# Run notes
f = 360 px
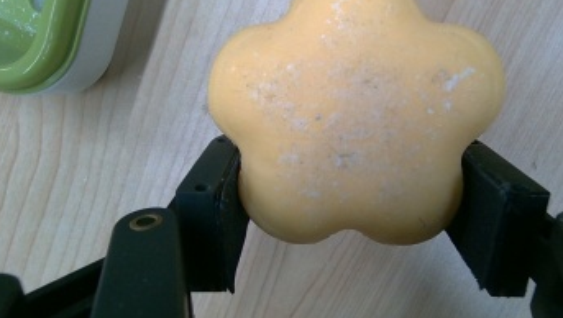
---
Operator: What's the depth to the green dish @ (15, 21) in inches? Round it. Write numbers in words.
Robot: Five inches.
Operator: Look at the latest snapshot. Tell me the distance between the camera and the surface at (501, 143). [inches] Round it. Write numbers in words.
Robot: Five inches.
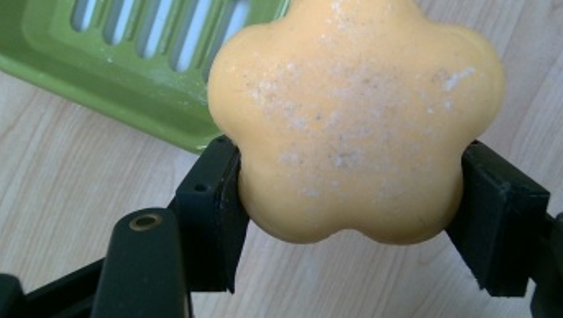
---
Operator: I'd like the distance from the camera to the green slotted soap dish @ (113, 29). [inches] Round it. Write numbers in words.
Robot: Seven inches.
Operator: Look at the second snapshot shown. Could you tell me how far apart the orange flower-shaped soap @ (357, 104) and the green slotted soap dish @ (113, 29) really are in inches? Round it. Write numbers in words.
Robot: Six inches.
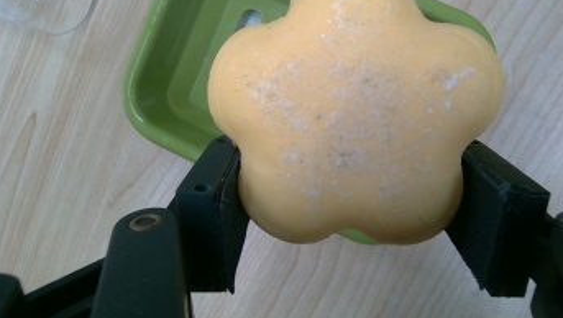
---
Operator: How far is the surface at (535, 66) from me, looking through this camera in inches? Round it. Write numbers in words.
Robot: Six inches.
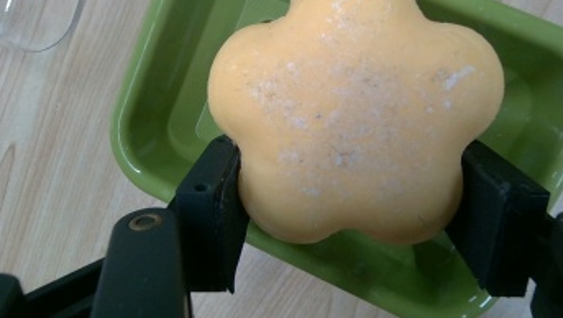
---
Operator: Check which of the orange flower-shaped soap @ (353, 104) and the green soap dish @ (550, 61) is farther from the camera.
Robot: The green soap dish.
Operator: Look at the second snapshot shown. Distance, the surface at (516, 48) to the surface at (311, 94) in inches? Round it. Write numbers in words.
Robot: Five inches.
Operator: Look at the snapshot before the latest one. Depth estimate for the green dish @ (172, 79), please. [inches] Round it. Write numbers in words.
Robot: Six inches.
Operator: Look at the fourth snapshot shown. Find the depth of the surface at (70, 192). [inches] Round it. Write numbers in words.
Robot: Six inches.
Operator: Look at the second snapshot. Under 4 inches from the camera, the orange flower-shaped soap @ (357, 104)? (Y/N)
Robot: Y.
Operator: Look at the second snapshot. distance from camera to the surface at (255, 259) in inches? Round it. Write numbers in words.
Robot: Seven inches.
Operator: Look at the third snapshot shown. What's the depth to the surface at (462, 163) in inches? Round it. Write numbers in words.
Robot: Three inches.
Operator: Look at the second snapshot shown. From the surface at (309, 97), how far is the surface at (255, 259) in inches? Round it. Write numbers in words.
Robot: Five inches.
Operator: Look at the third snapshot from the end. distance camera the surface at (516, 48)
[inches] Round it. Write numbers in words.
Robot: Six inches.
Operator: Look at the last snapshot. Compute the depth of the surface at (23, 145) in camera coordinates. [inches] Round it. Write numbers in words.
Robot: Six inches.
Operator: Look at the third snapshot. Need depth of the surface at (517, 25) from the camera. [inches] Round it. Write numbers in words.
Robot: Six inches.
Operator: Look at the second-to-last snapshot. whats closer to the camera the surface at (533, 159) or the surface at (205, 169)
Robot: The surface at (205, 169).
